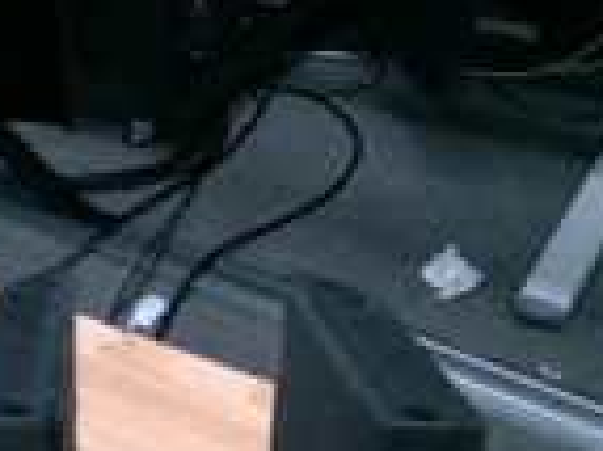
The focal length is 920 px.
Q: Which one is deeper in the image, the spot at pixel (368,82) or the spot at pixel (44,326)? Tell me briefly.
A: The spot at pixel (368,82) is the more distant one.
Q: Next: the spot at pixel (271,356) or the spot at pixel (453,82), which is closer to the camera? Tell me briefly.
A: The spot at pixel (271,356), it seems.
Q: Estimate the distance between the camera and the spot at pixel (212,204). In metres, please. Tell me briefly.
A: Somewhere near 1.55 m.
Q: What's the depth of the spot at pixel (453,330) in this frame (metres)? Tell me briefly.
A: The depth is 1.33 m.
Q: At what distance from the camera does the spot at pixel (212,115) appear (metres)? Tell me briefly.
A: The depth is 1.74 m.
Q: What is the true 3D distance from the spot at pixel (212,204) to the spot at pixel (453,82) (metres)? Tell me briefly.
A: About 0.42 m.
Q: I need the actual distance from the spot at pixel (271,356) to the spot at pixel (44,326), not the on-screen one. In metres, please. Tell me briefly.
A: Approximately 1.20 m.
